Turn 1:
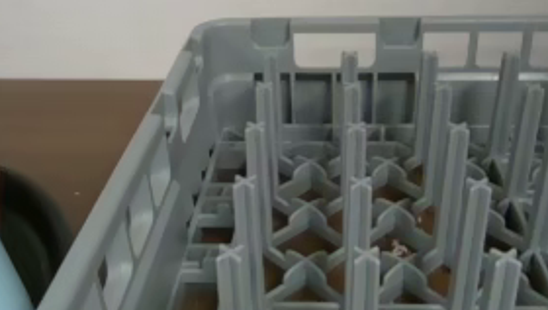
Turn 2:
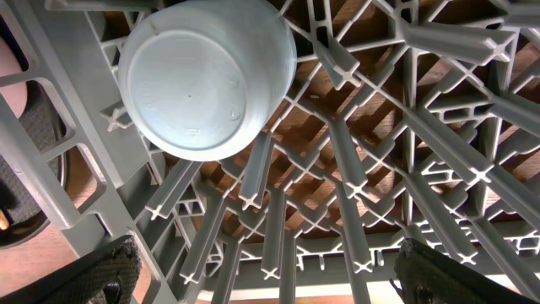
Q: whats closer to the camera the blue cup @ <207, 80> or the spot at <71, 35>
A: Going with the blue cup @ <207, 80>.
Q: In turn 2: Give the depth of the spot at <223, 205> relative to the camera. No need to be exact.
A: Looks like 24 cm.
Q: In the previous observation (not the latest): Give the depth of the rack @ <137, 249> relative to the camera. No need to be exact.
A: It's 30 cm away.
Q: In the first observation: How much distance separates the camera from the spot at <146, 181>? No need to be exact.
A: That's 32 cm.
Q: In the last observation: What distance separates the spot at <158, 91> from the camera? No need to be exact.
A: Estimated at 10 cm.
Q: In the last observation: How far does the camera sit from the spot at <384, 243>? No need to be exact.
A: 25 cm or so.
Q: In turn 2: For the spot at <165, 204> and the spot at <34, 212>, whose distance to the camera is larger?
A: The spot at <34, 212> lies farther out.
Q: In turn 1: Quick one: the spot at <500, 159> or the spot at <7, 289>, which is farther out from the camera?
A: The more distant is the spot at <500, 159>.
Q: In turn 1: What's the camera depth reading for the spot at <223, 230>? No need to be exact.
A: 40 cm from the camera.
